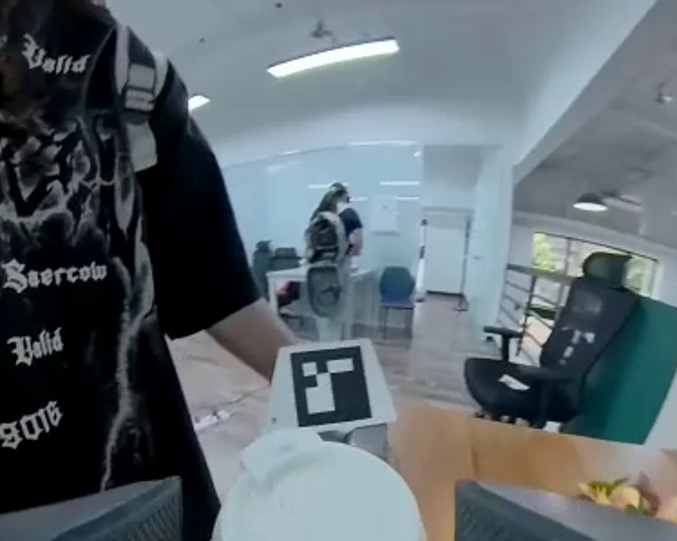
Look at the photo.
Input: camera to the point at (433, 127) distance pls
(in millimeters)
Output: 3322 millimeters
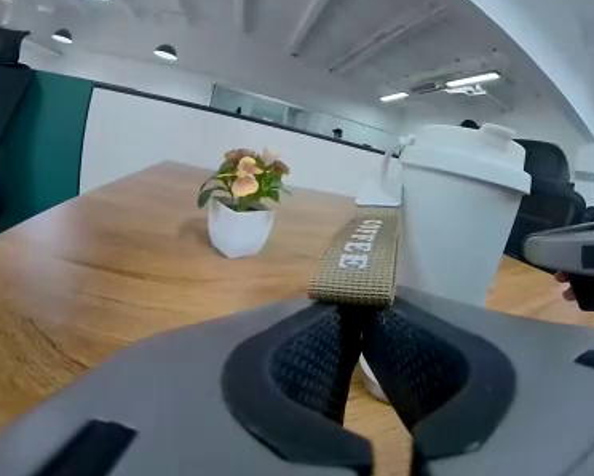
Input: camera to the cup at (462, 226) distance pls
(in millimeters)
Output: 116 millimeters
